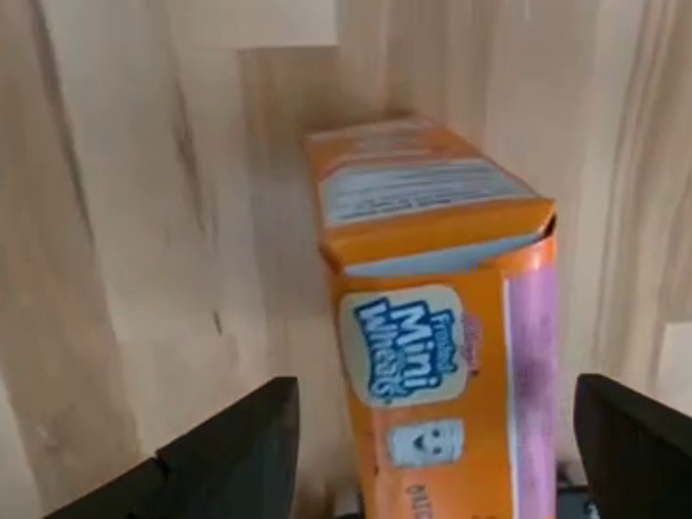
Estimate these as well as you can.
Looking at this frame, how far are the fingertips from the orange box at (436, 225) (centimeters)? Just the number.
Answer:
3.1
